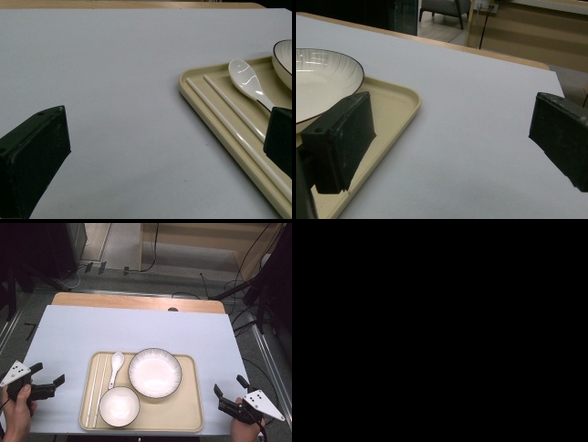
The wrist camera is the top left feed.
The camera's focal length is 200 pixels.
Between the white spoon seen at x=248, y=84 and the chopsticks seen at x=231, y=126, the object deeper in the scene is the white spoon.
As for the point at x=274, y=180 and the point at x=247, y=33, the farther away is the point at x=247, y=33.
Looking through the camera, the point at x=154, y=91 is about 23.2 centimeters away.
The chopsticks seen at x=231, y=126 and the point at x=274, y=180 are 6.1 centimeters apart.
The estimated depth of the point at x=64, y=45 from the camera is 26.6 centimeters.
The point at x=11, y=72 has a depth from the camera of 21.6 centimeters.
